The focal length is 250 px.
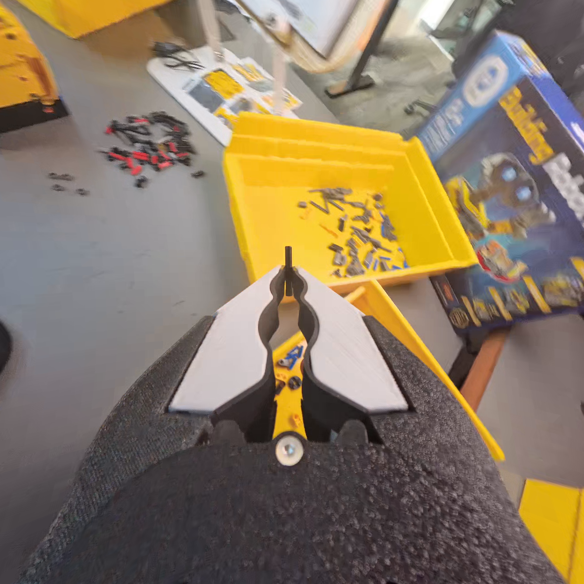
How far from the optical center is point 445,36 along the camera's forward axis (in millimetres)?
2789

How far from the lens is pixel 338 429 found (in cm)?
7.2

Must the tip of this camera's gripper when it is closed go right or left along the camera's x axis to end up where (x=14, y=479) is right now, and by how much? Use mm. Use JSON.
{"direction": "left", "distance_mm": 224}

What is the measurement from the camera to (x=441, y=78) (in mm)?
2408

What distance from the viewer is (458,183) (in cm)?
35.3

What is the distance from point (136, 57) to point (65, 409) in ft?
1.628

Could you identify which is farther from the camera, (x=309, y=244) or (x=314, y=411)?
(x=309, y=244)

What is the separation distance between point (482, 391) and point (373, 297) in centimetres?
20.2

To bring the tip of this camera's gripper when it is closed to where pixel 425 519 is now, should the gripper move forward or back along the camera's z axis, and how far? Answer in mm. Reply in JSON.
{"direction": "back", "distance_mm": 110}

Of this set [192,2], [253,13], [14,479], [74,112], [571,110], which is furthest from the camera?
[192,2]

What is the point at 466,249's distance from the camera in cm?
33.5

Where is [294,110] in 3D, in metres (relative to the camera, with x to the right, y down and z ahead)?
(0.004, -0.342, 0.463)

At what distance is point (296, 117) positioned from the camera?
456 millimetres

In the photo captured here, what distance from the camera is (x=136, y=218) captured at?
0.982 ft

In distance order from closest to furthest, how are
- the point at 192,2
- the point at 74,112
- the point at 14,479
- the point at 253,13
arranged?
the point at 14,479 → the point at 253,13 → the point at 74,112 → the point at 192,2

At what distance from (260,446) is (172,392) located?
30 millimetres

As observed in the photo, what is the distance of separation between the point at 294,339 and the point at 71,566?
21.8 centimetres

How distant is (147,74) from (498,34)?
0.472 metres

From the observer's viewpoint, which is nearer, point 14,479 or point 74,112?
point 14,479

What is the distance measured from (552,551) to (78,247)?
1.830 feet

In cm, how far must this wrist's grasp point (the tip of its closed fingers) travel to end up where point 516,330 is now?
41.0

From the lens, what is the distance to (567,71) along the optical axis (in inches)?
48.82

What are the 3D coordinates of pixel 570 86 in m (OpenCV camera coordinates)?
(1.413, -1.042, 1.245)

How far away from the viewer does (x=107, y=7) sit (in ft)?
1.194

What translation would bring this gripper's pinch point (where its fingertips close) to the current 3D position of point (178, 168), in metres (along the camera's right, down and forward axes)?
(-0.159, -0.158, 0.188)

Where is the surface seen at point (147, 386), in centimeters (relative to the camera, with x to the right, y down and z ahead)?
(-4.1, 2.7, 6.9)

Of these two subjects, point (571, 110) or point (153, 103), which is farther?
point (153, 103)
